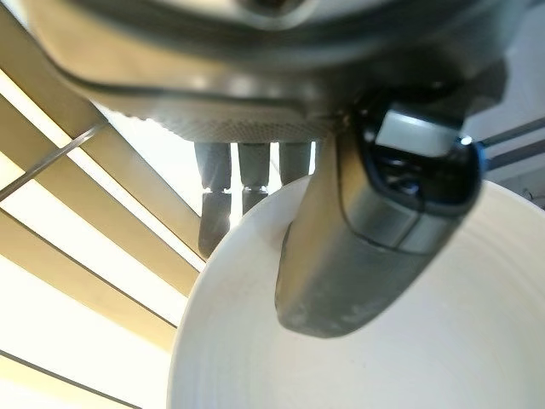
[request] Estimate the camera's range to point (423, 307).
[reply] Around 10.7 centimeters
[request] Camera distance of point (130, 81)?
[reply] Around 6.6 centimeters
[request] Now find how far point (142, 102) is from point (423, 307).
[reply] Around 12.4 centimeters
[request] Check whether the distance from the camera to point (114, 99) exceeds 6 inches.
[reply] No
